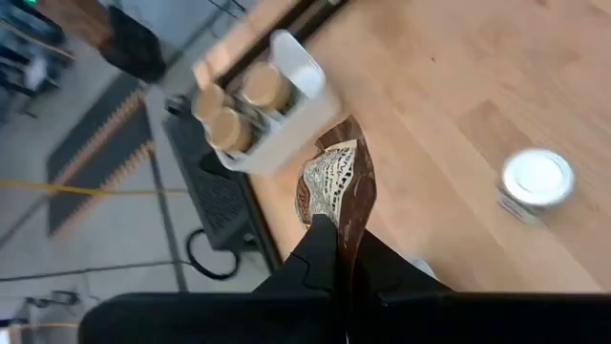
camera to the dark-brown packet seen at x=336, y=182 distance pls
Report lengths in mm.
99
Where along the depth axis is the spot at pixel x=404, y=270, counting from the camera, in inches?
2.5
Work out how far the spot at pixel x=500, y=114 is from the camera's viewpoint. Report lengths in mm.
358
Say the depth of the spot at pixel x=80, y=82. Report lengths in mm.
2912
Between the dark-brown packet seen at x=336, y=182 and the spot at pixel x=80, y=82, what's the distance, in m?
3.662
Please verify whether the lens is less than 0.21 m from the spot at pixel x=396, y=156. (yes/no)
No.
